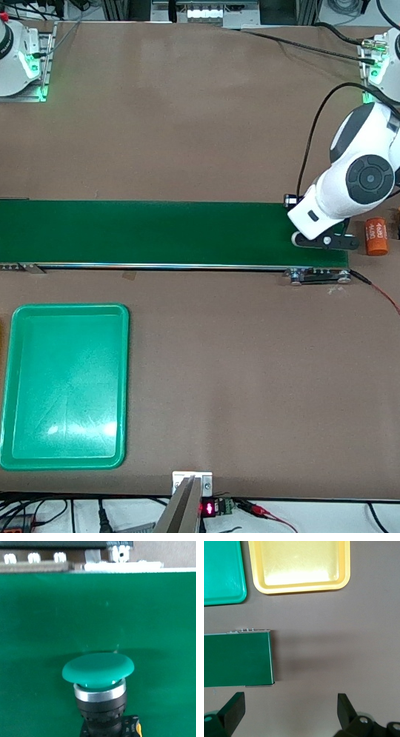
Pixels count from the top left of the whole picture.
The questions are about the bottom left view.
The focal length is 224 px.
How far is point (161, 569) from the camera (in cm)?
13.6
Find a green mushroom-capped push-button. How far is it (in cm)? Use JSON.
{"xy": [99, 670], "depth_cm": 12.3}
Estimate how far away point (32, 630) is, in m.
0.142
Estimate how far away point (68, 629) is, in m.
0.144
